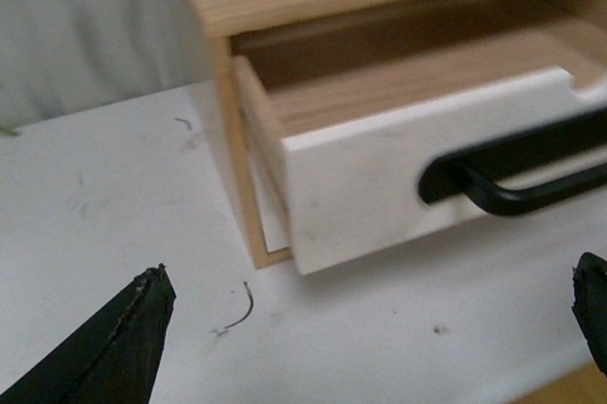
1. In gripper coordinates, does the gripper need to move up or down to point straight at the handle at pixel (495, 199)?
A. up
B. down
B.
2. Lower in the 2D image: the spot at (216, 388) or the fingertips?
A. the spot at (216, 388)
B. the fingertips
A.
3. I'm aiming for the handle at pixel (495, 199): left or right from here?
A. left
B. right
B.
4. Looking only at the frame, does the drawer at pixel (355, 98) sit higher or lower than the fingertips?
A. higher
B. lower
A.
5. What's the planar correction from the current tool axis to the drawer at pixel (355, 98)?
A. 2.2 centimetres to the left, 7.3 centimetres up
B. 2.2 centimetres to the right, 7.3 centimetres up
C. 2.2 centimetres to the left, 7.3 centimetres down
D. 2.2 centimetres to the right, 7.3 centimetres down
D.
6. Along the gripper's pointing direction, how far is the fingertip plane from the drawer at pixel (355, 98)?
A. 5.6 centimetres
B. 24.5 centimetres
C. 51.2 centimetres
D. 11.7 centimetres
B.
